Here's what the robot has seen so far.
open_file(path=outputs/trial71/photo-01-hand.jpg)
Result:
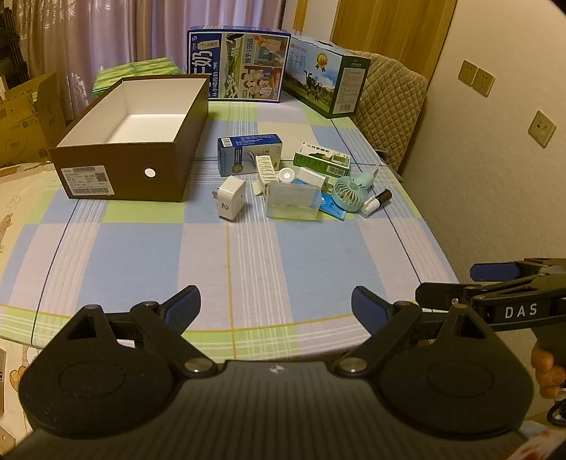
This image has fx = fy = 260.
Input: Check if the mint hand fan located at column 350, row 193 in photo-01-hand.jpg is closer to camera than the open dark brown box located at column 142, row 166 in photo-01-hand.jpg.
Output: No.
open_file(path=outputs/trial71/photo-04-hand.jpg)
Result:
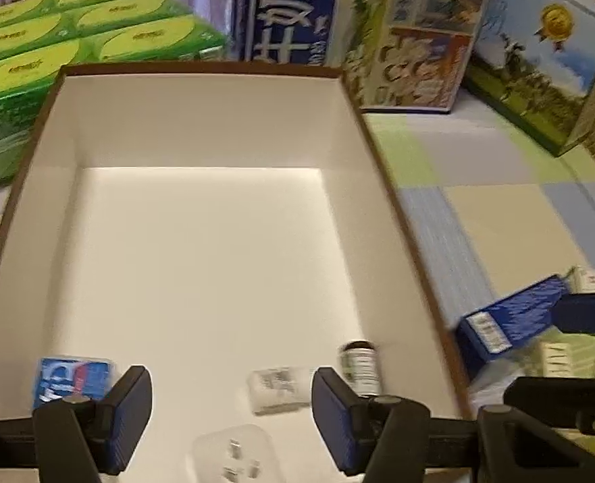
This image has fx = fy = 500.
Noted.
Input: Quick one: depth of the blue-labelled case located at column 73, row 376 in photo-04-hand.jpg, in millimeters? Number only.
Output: 291
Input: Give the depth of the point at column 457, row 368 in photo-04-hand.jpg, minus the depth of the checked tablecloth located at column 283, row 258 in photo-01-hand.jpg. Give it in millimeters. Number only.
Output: -138
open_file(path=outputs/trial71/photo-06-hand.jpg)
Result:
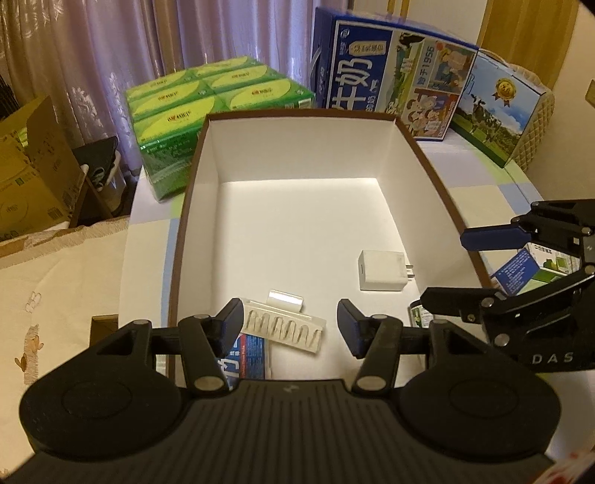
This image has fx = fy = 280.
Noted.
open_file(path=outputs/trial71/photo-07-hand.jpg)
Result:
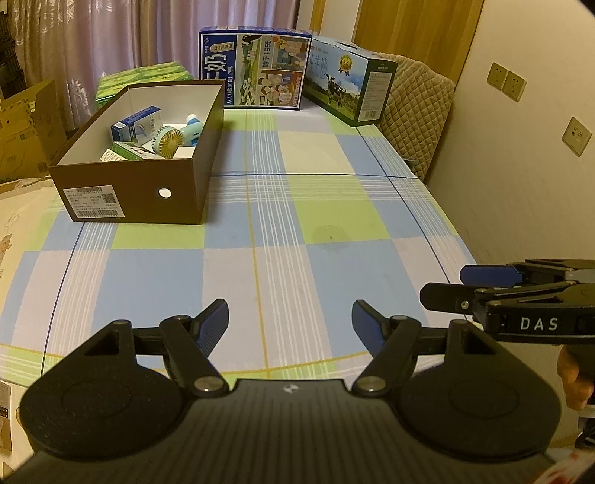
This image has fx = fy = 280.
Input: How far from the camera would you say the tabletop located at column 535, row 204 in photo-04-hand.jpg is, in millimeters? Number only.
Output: 543
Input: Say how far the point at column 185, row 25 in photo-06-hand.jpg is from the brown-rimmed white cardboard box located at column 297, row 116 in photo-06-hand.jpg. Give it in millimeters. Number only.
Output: 1092
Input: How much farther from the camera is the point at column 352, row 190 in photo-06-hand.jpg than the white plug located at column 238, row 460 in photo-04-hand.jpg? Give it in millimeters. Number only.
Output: 123
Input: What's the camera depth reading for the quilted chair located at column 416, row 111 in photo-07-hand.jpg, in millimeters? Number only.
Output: 890
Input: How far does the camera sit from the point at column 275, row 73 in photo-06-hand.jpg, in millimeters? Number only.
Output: 432
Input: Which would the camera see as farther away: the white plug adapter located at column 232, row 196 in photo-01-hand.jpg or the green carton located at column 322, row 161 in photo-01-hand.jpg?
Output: green carton
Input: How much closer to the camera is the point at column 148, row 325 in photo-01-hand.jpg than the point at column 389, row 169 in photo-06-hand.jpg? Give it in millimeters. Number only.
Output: 294
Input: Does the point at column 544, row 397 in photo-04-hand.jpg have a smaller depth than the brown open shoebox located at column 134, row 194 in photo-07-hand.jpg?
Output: Yes.
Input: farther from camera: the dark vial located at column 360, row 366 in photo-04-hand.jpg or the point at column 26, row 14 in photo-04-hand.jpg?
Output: point at column 26, row 14 in photo-04-hand.jpg
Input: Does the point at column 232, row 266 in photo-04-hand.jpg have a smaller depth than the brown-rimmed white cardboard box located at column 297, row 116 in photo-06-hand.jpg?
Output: No.
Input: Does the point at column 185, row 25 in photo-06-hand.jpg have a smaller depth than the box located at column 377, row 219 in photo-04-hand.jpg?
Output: No.
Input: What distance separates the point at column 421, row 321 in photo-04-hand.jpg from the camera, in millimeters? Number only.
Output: 283
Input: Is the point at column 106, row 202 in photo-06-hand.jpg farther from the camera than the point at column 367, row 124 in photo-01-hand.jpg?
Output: Yes.
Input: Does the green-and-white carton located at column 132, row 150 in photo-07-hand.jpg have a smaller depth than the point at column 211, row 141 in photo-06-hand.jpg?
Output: No.
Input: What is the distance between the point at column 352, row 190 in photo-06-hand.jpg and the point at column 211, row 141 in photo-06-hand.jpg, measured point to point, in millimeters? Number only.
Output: 211
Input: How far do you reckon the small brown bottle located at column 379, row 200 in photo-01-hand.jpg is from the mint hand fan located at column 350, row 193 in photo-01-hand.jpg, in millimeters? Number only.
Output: 72
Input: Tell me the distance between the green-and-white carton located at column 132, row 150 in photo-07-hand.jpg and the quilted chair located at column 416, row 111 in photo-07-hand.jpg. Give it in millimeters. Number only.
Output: 939
